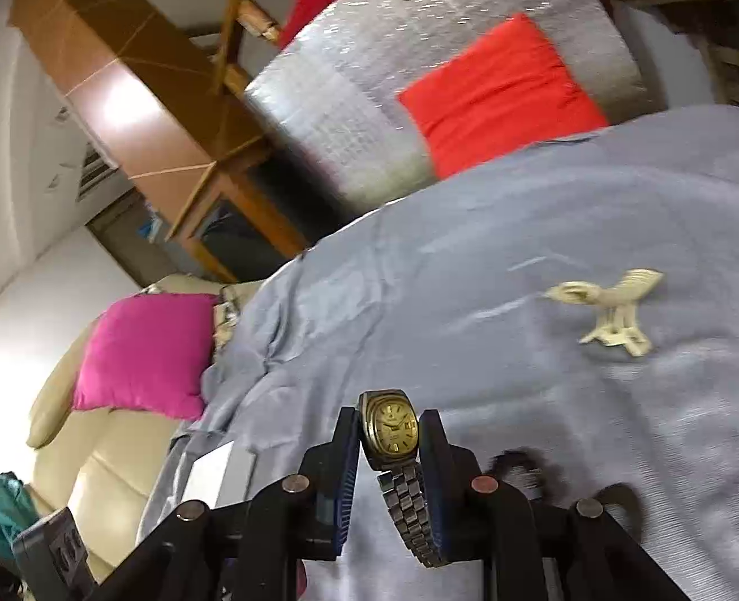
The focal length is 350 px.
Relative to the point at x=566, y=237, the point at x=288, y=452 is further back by 6 cm.
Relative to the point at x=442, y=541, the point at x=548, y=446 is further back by 12 cm.
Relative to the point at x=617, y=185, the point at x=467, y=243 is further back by 17 cm.
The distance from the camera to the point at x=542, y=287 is 30 cm.
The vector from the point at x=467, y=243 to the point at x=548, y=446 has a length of 35 cm.
